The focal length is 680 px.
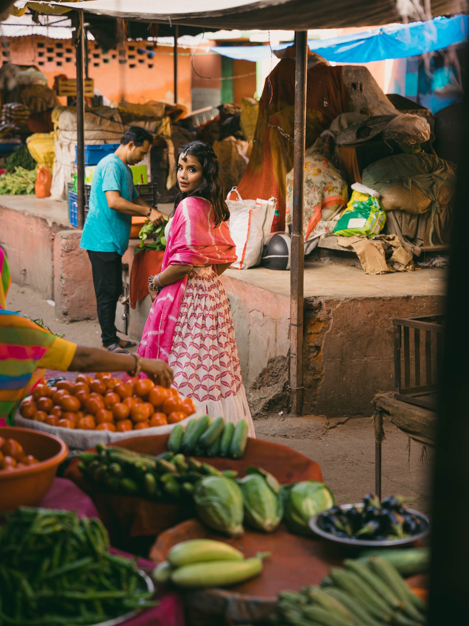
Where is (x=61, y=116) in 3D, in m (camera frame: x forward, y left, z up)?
(10.91, 2.76, 3.15)

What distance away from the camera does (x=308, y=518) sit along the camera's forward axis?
202 cm

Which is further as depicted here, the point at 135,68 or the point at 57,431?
the point at 135,68

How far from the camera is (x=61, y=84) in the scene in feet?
45.9

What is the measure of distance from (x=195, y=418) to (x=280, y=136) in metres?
6.08

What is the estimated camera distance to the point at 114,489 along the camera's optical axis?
2.16 meters

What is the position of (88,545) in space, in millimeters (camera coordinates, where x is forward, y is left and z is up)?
(1734, 371, -591)

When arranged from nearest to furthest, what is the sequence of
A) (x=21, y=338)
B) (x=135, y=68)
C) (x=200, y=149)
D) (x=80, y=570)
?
1. (x=80, y=570)
2. (x=21, y=338)
3. (x=200, y=149)
4. (x=135, y=68)

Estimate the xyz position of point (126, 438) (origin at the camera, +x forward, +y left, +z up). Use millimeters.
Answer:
(2502, 395, -461)

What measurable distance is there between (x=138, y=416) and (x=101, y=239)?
14.1 feet

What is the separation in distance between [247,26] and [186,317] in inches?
84.3

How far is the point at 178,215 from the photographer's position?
4258 mm

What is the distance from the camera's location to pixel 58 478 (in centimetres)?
228

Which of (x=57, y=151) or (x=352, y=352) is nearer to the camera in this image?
(x=352, y=352)

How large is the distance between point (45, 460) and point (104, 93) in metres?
19.9

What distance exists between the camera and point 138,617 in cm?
164

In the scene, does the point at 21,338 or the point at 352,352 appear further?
the point at 352,352

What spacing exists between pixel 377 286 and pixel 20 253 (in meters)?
6.26

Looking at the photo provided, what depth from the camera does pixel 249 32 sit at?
1695 centimetres

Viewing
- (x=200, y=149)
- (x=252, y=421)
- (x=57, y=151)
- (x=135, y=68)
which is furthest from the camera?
(x=135, y=68)

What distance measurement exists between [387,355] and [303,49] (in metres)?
2.51

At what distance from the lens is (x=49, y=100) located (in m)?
14.6

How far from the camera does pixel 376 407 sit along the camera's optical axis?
404 centimetres
